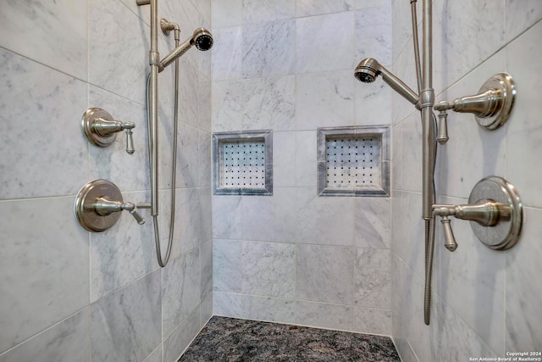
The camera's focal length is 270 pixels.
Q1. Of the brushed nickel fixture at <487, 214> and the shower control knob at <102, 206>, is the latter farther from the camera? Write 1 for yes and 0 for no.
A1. 1

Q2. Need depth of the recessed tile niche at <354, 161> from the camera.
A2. Approximately 55.2 inches.

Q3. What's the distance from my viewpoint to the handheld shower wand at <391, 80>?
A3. Approximately 31.7 inches.

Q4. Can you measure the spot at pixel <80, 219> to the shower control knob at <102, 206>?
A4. Approximately 2.3 inches.

